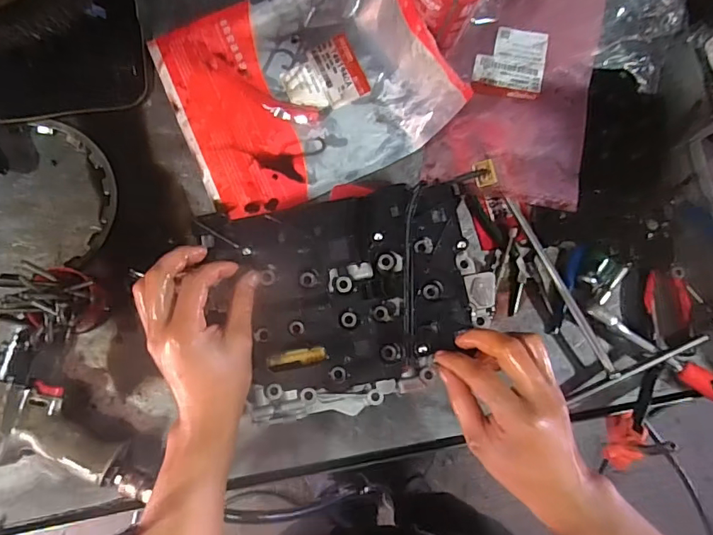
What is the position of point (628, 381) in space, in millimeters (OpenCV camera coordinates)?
(282, 118, 534)

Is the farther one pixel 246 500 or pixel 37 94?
pixel 246 500

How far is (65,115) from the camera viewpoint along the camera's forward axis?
568mm

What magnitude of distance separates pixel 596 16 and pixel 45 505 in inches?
32.04

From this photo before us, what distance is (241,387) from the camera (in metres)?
0.392

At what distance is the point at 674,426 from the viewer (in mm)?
1284

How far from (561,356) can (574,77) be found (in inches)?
12.87

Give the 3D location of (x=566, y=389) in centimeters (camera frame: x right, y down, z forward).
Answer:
(22.7, 13.2, 55.3)

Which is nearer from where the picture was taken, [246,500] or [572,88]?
[572,88]

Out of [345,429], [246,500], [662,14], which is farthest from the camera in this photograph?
[246,500]

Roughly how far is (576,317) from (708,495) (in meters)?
1.095

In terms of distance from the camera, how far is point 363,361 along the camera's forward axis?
1.434 ft

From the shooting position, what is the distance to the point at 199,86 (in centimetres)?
57.6

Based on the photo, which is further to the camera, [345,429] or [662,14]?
[662,14]

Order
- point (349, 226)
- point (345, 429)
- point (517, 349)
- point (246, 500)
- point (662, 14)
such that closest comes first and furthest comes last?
point (517, 349)
point (349, 226)
point (345, 429)
point (662, 14)
point (246, 500)

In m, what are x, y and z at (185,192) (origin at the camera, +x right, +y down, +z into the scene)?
(-0.197, -0.086, 0.565)

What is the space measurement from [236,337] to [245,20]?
0.410 meters

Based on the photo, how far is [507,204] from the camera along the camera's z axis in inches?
22.45

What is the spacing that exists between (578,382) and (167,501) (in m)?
0.424

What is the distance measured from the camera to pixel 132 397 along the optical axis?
52.2 centimetres

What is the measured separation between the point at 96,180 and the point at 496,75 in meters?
0.484

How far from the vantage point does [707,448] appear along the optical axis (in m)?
1.266

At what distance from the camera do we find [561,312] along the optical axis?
553 millimetres
